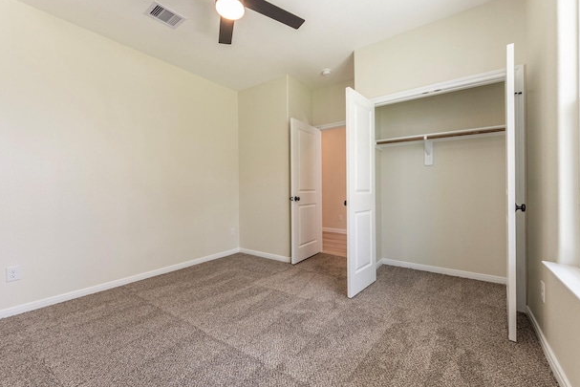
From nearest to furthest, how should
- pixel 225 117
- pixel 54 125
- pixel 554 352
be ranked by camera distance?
pixel 554 352 → pixel 54 125 → pixel 225 117

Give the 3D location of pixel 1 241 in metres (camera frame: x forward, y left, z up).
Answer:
(2.06, 2.41, -0.40)

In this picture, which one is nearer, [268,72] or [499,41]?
[499,41]

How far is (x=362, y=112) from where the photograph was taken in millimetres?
2606

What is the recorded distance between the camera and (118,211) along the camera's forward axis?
9.11ft

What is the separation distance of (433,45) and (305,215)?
2544 mm

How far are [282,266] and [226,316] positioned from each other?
4.77 ft

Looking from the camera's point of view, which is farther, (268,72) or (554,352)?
(268,72)

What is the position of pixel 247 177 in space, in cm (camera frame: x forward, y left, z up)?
(411, 69, 26)

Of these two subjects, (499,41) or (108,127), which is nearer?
(499,41)

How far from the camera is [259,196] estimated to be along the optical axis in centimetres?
399

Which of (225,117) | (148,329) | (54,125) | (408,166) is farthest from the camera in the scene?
(225,117)

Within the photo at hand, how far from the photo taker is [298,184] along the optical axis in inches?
147

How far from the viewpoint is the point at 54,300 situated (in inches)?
91.9

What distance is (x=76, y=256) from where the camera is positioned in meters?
2.47

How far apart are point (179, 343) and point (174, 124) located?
8.61 feet

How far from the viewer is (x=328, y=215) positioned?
6.25 metres

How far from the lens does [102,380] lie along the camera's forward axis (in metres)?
1.39

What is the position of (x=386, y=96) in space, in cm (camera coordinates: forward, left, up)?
(270, -102, 102)

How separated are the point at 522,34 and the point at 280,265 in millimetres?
3406

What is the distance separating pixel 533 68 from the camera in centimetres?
191

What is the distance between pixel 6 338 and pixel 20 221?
0.94 meters

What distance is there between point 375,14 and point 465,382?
2.85 meters
